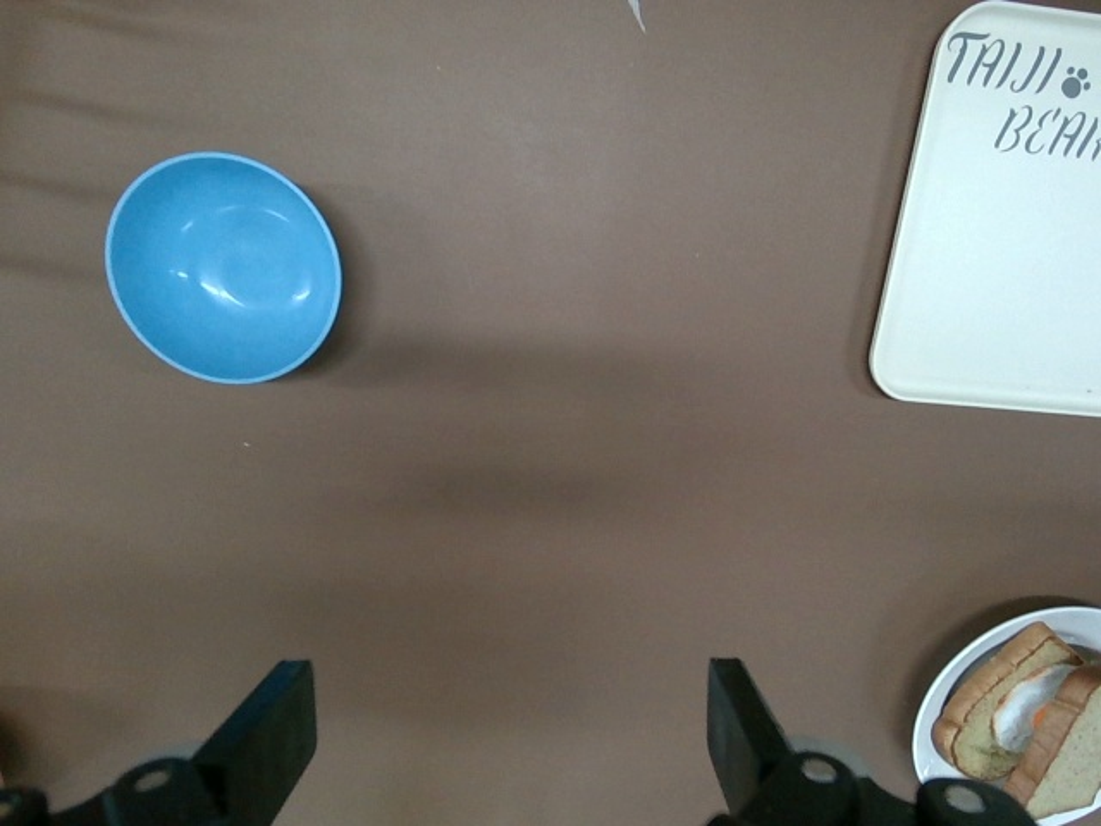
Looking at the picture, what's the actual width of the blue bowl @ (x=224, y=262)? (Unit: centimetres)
It measures about 13.1 cm.
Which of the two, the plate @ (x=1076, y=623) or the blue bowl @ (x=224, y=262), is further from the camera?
The plate is further.
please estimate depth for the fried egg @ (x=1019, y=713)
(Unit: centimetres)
53.6 cm or so.
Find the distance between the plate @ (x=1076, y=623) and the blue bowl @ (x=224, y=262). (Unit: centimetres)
It comes to 69.3 cm.
